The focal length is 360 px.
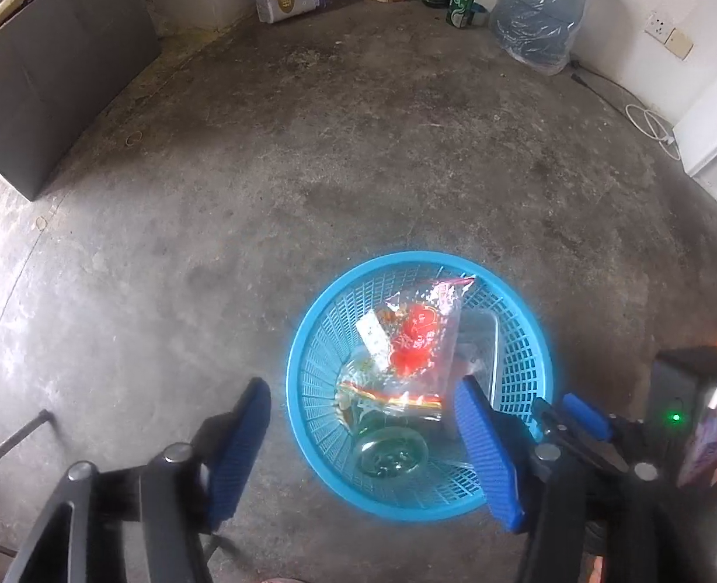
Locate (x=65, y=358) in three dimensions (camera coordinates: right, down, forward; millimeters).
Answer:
(-519, 116, 471)

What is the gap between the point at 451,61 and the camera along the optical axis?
761 mm

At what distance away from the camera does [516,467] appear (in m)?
0.075

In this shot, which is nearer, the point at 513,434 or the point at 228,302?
the point at 513,434

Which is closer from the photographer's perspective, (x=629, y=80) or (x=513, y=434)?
(x=513, y=434)

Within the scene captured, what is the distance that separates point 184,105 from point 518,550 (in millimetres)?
1078

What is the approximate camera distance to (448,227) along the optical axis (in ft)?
1.935

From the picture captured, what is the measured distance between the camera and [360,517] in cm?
43.6

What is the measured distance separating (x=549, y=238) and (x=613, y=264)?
16.6 cm

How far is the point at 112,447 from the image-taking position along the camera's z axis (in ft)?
1.429

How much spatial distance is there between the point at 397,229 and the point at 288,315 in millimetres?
224

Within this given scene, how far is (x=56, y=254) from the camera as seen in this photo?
1.737 ft

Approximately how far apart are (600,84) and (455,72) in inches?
22.47

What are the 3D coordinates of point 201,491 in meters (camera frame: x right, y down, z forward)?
(-0.037, 0.047, 0.069)

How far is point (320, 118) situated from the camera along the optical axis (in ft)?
2.152

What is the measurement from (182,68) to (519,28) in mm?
910

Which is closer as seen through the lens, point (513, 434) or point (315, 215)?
point (513, 434)

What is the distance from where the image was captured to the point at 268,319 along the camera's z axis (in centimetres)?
51.9

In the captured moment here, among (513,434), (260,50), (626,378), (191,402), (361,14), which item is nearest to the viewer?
(513,434)

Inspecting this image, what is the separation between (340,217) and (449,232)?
184 millimetres

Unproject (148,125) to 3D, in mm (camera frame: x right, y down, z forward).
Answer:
(-469, -371, 639)

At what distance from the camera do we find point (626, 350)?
0.537 metres

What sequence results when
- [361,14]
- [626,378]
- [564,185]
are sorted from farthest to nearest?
[361,14] > [564,185] > [626,378]
